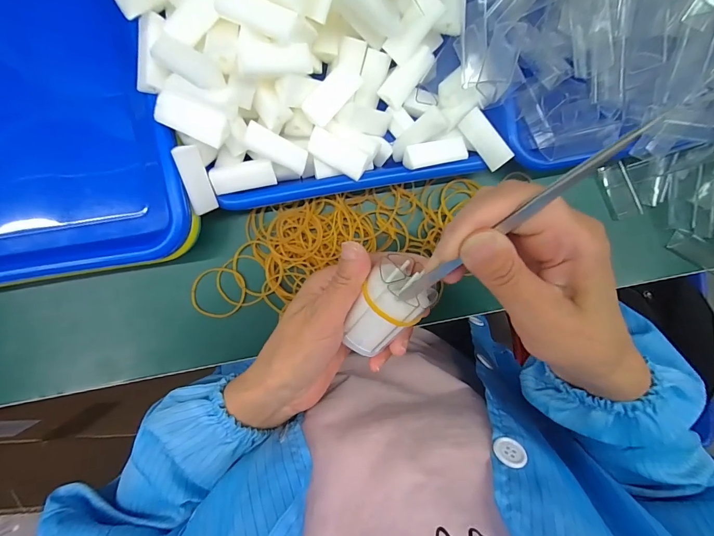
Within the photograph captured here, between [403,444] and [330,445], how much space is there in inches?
1.86

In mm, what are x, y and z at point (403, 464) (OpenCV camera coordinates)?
(28, 121, 222)

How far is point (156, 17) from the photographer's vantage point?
228mm

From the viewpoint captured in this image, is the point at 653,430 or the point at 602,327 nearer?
the point at 602,327

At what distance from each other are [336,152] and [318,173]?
22 millimetres

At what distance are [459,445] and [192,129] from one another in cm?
27.1

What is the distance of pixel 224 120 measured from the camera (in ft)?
0.768

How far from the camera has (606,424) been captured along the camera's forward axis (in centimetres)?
22.5

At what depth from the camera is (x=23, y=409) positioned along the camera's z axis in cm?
60.3

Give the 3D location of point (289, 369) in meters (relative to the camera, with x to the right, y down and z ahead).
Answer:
(-0.041, 0.061, 0.217)

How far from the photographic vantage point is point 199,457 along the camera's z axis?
240 mm

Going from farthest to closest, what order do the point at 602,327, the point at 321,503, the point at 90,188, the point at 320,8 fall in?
the point at 90,188 > the point at 320,8 > the point at 321,503 > the point at 602,327

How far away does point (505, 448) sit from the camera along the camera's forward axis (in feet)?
0.759

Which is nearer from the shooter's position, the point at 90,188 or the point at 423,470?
the point at 423,470

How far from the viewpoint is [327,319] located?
0.216 meters

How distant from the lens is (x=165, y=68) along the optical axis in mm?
227

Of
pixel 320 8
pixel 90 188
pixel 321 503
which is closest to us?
pixel 321 503

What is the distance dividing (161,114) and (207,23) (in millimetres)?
64

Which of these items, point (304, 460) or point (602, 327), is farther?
point (304, 460)

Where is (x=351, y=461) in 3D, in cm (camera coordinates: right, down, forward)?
(-0.3, 11.9, 22.3)

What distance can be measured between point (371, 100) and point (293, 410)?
23.3 centimetres

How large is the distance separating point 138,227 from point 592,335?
0.299 m

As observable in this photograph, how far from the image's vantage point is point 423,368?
0.330 meters
